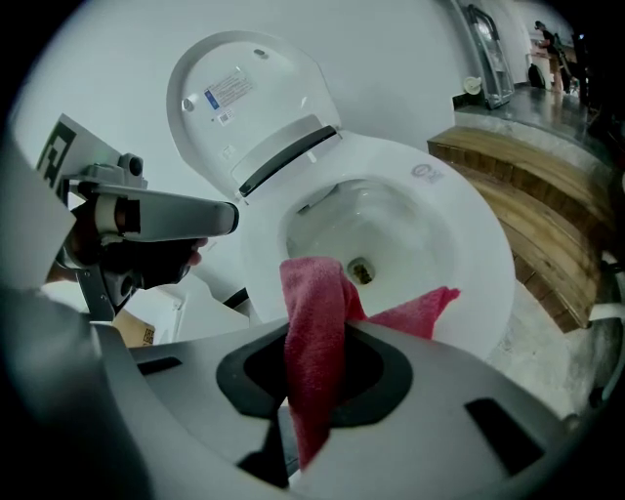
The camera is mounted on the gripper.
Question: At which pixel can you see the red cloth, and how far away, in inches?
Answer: (312,333), 2.9 inches

